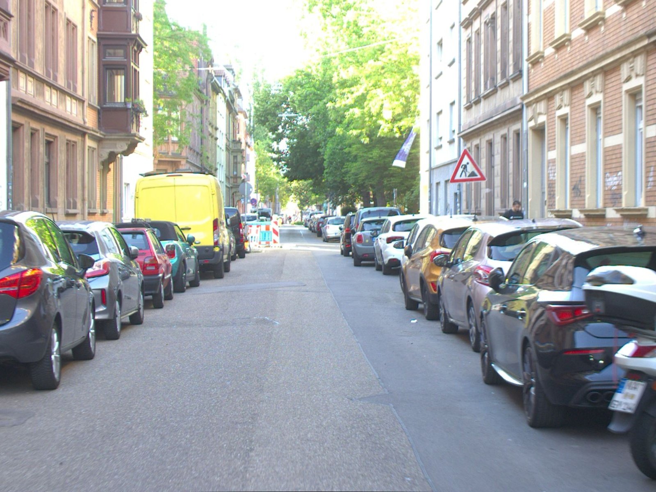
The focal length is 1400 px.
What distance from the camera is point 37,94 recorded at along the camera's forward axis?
3318 centimetres

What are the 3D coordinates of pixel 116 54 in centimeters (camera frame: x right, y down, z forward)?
(-694, -625, 4594)

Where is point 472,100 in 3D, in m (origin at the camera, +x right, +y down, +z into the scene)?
(4.86, -4.86, 47.20)

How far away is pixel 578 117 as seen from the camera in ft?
96.7

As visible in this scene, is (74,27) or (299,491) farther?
(74,27)

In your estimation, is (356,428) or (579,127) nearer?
(356,428)

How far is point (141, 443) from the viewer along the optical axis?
9801mm

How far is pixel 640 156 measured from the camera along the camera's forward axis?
23955 mm

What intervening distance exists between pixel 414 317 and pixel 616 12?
7.64 m

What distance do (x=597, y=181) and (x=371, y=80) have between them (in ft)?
141

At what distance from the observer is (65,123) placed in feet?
121

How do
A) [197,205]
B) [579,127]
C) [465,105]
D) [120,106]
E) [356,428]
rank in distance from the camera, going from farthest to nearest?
1. [465,105]
2. [120,106]
3. [197,205]
4. [579,127]
5. [356,428]

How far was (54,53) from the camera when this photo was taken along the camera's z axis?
35.6 meters

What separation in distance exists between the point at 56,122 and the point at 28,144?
2.69 metres

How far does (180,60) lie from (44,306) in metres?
57.7

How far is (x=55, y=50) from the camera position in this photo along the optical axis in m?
35.7

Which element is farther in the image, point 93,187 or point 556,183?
point 93,187

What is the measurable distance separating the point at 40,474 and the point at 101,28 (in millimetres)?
35390

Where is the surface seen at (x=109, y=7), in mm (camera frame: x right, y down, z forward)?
(-6995, -7609, 44891)

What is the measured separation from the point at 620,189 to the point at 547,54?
7422mm

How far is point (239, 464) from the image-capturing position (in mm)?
8872

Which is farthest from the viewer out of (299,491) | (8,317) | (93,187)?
(93,187)

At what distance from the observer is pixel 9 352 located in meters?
11.6
